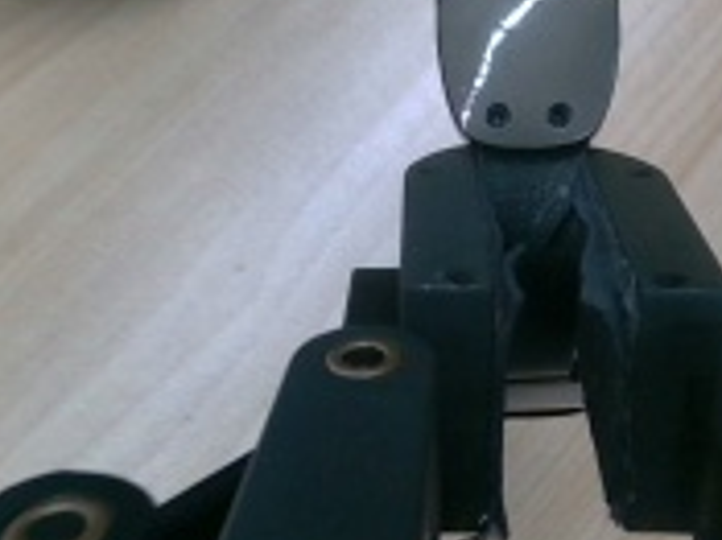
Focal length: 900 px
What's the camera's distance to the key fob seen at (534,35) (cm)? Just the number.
11.6
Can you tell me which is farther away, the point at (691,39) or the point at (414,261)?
point at (691,39)
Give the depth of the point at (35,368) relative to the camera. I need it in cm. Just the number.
23.6
